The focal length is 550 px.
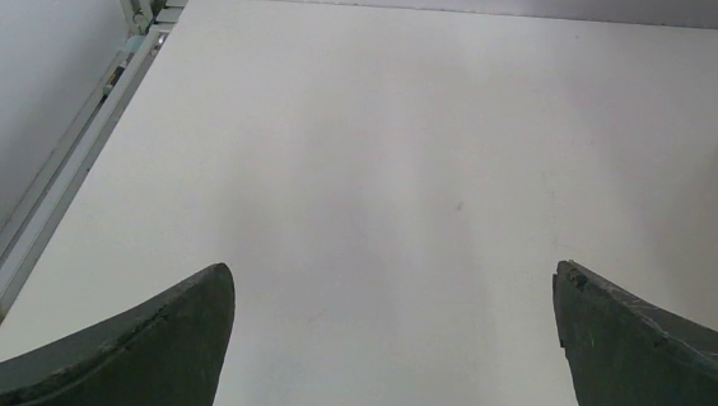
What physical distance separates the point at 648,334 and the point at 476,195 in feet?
0.860

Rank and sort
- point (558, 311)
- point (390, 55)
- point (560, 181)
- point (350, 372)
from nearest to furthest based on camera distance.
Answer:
point (558, 311)
point (350, 372)
point (560, 181)
point (390, 55)

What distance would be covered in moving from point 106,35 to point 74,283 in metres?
0.270

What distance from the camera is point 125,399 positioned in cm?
9.1

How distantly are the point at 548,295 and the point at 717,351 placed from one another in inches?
8.86

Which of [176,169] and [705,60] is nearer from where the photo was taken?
[176,169]

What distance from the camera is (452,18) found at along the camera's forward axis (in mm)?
506

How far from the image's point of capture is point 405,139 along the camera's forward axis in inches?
15.26

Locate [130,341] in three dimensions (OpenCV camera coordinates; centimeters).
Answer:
(-3.8, 2.3, 9.4)

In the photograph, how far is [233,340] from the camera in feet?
0.919

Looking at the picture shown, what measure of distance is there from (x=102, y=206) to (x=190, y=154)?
64 mm

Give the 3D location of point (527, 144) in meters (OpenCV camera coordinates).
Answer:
(0.121, -0.042, 0.385)

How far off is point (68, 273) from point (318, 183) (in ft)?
0.492

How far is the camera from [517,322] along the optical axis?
286 millimetres

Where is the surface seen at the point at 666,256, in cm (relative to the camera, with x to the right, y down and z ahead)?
(18.6, 3.2, 31.7)

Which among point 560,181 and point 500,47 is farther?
point 500,47

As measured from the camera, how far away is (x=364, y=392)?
260 mm

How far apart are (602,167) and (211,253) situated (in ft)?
0.868

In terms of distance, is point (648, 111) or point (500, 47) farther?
point (500, 47)

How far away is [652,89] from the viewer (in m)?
0.435

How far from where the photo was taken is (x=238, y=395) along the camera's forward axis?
260 millimetres

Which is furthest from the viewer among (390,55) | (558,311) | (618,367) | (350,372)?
(390,55)

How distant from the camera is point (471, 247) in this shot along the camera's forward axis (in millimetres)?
321
